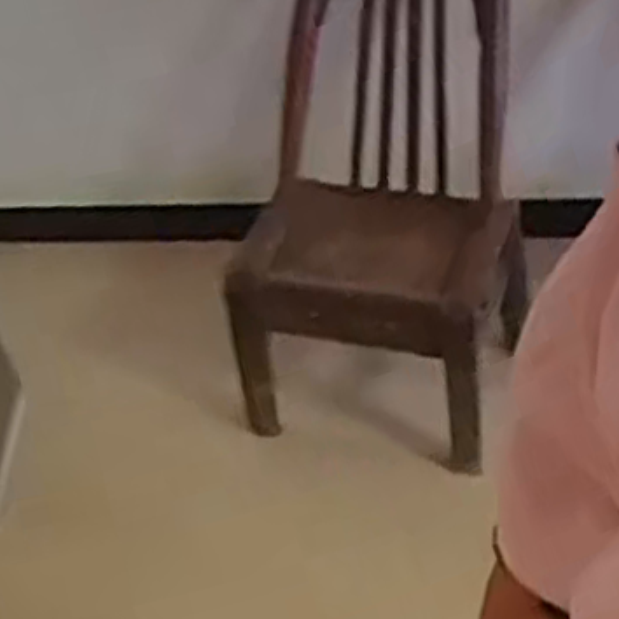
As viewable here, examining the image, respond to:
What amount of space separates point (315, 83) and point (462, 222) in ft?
1.089

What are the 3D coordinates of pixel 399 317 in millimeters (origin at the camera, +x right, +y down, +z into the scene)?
(133, 12, 1637)

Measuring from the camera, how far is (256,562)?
1.696m

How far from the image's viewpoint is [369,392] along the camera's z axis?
1.922m

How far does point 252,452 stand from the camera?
6.144ft

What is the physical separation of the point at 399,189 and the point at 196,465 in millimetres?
553

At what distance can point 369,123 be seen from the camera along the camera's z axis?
5.720 feet

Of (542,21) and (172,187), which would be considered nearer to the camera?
(542,21)

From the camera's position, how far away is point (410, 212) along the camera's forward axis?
1821 millimetres

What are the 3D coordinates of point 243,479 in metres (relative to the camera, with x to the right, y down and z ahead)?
(-0.104, 0.276, 1.833)

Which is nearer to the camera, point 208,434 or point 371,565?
point 371,565

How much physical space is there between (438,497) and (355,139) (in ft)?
1.856

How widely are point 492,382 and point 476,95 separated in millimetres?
454

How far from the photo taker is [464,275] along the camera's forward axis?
5.633 feet

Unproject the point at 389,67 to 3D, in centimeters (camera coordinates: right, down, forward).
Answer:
(12.0, -35.8, 167.6)

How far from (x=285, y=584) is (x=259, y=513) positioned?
135mm

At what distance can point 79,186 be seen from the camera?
2.465 meters

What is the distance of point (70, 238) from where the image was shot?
2.561 metres

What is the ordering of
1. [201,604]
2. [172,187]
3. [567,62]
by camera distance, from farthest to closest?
[172,187], [567,62], [201,604]

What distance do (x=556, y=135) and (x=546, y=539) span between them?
1.543 meters

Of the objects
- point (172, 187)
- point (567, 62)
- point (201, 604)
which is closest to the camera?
point (201, 604)

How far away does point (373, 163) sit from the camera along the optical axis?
1.786 meters
